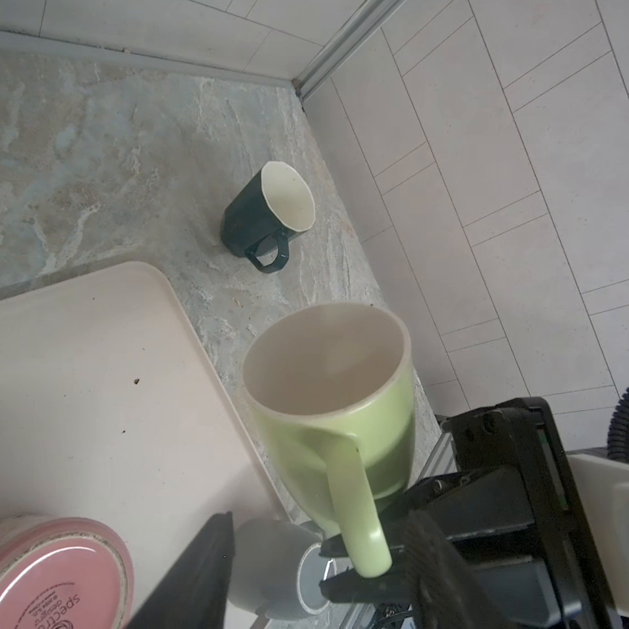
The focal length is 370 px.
- Hey, if I nudge the gripper 0.1 m forward, are the fingertips going to end up past the tray at [53, 402]? Reply YES or NO.
= NO
- To get the tray at [53, 402] over to the dark mug at [269, 214], would it have to go right or left in the image?
= right
- Quick one: in the image, is the dark mug at [269, 214] down or up from the tray at [53, 402]?
= up
- moving the gripper 0.2 m forward: do the fingertips end up short of the dark mug at [269, 214]? Reply YES or NO.
= YES
